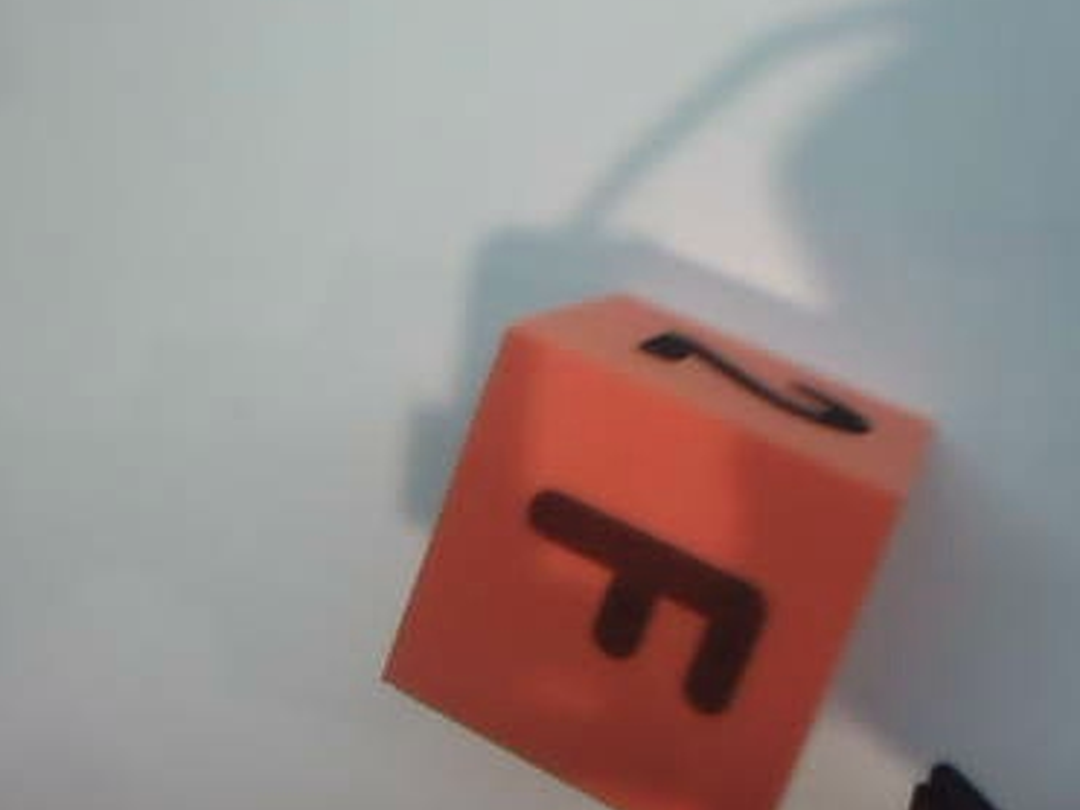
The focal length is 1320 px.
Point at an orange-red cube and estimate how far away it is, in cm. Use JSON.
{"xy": [656, 584], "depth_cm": 15.5}
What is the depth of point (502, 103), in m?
0.213
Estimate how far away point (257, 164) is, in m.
0.229
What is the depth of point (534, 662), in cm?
16.1
